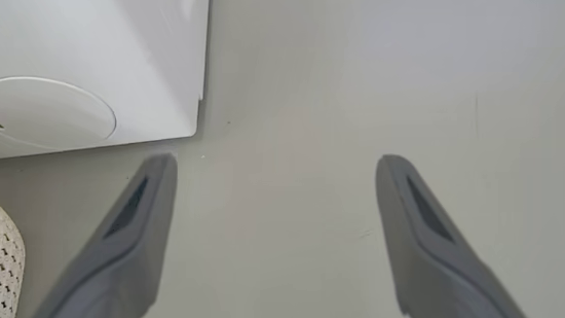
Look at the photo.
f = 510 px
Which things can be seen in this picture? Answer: A white panel with a round outline on it, part of a white object with small holes, a plain grey surface and two grey gripper fingers.
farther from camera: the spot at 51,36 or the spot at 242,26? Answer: the spot at 242,26
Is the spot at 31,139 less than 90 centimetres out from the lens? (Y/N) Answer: Y
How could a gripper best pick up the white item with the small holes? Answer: Gently, by its rim
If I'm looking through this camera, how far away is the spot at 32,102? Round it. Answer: about 35 centimetres
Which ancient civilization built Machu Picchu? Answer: The Inca
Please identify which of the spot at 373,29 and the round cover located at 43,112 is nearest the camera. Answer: the round cover located at 43,112
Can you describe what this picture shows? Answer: Two grey gripper fingers reach over a mostly bare grey surface, with white objects partly in view on the left.
